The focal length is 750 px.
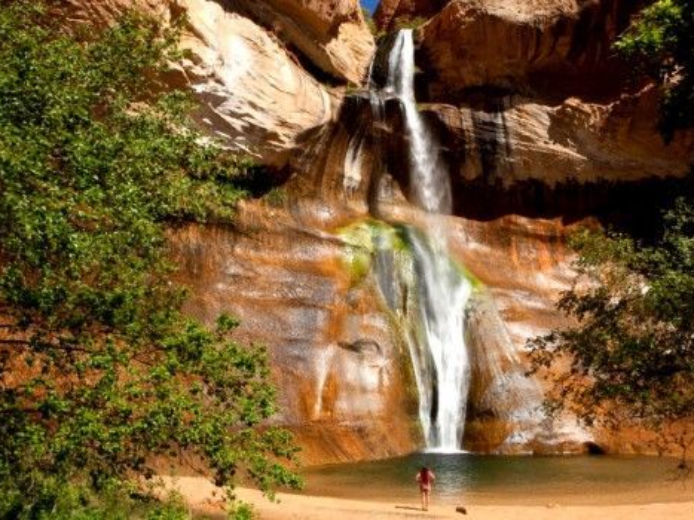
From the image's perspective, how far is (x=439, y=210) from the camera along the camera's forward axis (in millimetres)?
33885

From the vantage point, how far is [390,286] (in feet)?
88.2

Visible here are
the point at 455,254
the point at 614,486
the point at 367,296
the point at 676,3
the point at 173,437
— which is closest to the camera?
the point at 173,437

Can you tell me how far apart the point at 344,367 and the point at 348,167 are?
10716 mm

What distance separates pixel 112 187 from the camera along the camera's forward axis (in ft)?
26.4

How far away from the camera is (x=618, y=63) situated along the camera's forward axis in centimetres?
3317

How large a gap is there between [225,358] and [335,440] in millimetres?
14581

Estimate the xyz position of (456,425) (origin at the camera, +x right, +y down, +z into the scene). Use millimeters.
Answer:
(3597, 5419, 24541)

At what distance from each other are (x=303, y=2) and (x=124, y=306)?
23.8 meters

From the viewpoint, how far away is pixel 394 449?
2266cm

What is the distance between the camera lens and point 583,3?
108 ft

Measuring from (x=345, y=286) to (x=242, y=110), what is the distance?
711 cm

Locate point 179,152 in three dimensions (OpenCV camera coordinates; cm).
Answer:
(-219, -141, 995)

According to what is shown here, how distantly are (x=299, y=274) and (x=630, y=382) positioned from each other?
52.5 feet

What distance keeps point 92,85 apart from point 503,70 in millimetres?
27119

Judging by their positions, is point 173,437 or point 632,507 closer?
point 173,437

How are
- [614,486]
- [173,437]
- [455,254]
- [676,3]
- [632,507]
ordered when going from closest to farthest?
[173,437]
[676,3]
[632,507]
[614,486]
[455,254]

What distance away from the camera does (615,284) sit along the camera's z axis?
13.9 meters

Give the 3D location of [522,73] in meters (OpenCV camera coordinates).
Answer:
(7.97, -8.47, 33.97)

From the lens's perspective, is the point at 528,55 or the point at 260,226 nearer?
the point at 260,226

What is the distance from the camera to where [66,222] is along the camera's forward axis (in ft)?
22.8

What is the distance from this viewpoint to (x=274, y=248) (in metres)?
25.8
